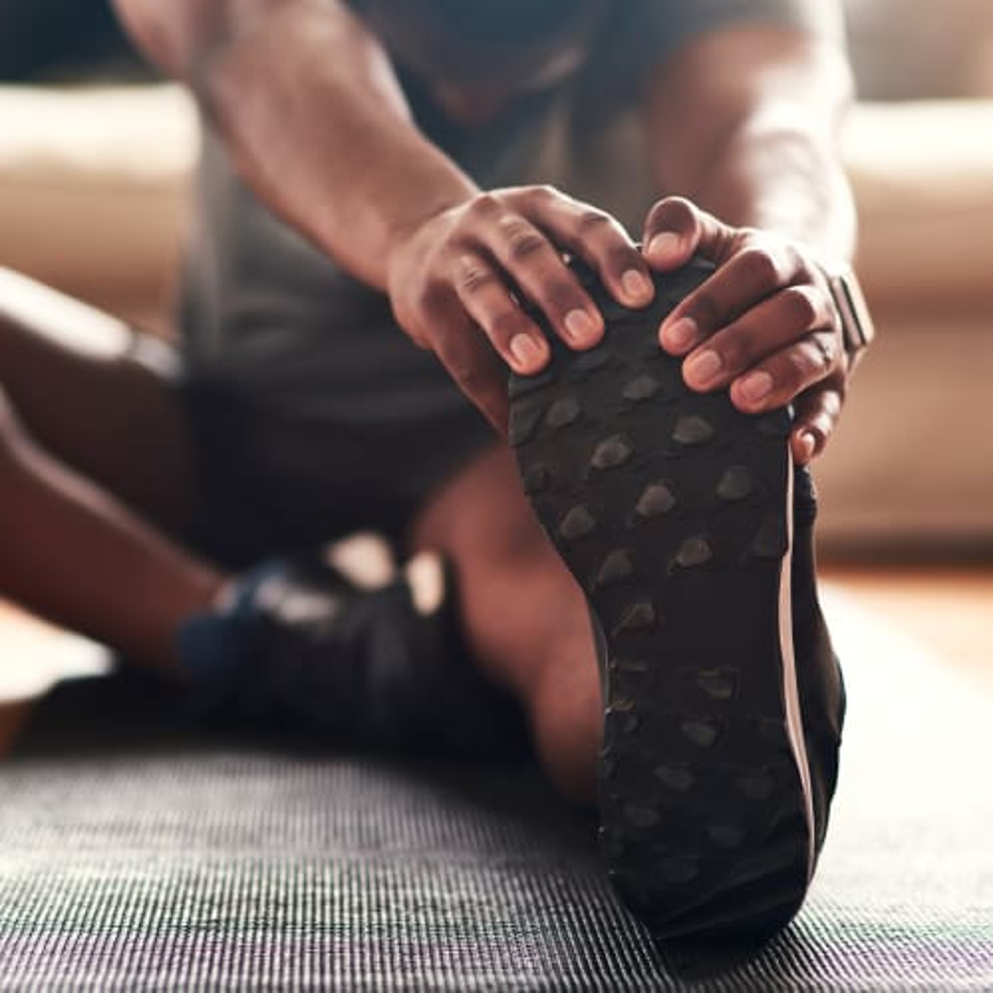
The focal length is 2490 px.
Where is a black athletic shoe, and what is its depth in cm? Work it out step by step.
Location: (690, 626)
Edges: (582, 269), (755, 936)
Span in the image = √((755 - 582)² + (936 - 269)²) = 689 px
True span ≈ 28.5 cm
Distance from the camera = focal length · true span / span in the image = 2490 · 28.5 / 689 = 103.0 cm
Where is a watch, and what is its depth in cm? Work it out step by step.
Location: (851, 310)
Edges: (839, 265), (860, 356)
Span in the image = √((860 - 839)² + (356 - 265)²) = 93 px
True span ≈ 4.2 cm
Distance from the camera = focal length · true span / span in the image = 2490 · 4.2 / 93 = 112.5 cm
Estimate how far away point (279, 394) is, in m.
1.651
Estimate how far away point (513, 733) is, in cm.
143.5
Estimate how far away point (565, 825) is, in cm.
124.8
